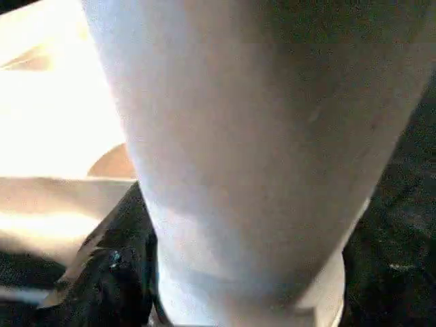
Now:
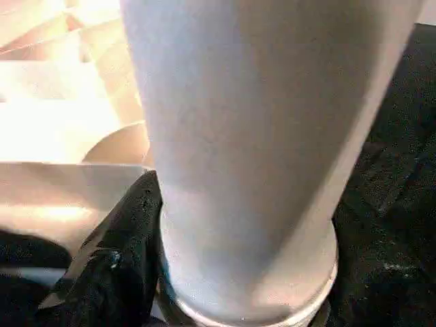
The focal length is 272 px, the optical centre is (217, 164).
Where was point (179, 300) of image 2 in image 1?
out of view
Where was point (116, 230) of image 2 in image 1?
on the gripper
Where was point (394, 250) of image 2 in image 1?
on the gripper
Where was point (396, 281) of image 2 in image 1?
on the gripper
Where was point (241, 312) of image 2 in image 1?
out of view
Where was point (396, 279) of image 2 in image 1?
on the gripper
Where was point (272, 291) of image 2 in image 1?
out of view
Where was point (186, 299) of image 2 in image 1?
out of view
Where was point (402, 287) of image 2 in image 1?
on the gripper
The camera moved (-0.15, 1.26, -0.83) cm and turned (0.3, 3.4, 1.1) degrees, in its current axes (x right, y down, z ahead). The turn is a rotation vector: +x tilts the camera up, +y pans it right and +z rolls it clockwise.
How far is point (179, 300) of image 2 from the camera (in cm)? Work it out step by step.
In image 1: out of view, so can't triangulate
Depth by eye ≈ 7.6 cm
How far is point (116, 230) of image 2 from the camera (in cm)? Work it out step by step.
In image 1: it moves with the camera, so can't triangulate
Depth by eye ≈ 7.1 cm
